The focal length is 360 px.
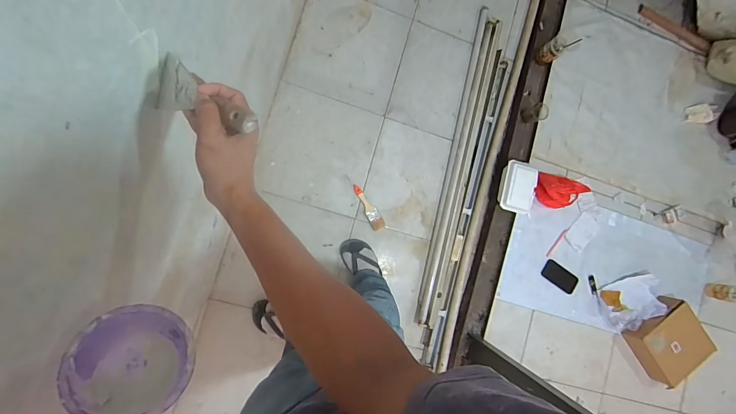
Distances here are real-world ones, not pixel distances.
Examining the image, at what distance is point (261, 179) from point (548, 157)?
1145 millimetres

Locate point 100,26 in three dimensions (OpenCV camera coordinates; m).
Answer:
(-0.235, -0.158, 0.320)

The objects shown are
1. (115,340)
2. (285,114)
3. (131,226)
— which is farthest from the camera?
(285,114)

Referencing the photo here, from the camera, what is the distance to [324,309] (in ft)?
1.205

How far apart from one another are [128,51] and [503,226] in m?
1.319

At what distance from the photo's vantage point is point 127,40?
363 millimetres

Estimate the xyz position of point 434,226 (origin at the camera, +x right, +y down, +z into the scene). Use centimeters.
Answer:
(25.1, 7.4, 137.2)

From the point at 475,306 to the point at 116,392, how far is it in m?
1.202

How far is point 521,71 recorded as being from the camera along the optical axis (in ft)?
4.720

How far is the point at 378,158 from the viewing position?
137.1cm

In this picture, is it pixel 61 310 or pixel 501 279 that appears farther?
pixel 501 279

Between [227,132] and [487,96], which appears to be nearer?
[227,132]

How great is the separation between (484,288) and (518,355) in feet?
1.023

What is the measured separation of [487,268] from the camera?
1401mm

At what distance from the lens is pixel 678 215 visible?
1.570 meters

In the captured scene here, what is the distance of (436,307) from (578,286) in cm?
64.8

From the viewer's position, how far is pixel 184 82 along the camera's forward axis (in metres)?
0.438

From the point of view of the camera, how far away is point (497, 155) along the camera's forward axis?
1424 millimetres

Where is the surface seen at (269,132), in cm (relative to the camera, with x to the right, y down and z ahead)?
(-35.3, -26.7, 129.8)

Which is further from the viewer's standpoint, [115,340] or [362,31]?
[362,31]

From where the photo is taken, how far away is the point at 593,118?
150.4cm

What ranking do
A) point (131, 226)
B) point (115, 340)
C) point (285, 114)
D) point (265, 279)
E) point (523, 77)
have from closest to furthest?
point (265, 279) → point (115, 340) → point (131, 226) → point (285, 114) → point (523, 77)

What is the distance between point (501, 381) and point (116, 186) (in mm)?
462
